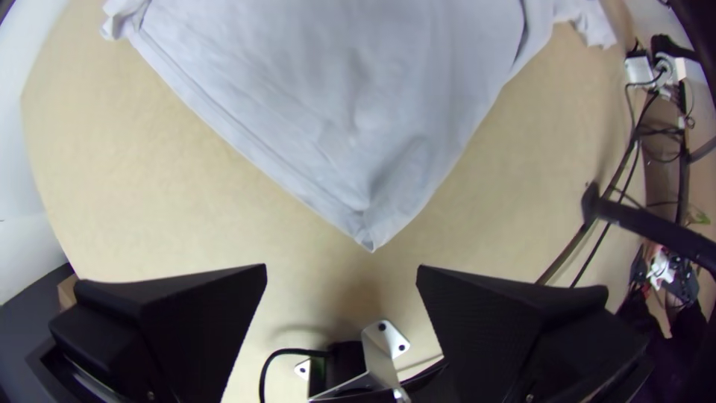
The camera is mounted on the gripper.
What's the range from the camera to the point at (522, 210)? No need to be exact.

about 0.21m

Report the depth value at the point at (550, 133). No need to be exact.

about 0.20m

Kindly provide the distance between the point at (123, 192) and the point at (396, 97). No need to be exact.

about 0.27m

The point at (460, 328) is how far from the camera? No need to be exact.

about 0.07m

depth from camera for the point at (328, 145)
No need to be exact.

about 0.19m

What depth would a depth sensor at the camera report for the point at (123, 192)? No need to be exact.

about 0.19m

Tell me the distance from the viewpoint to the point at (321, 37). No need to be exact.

about 0.17m

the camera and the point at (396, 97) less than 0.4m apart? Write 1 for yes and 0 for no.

1

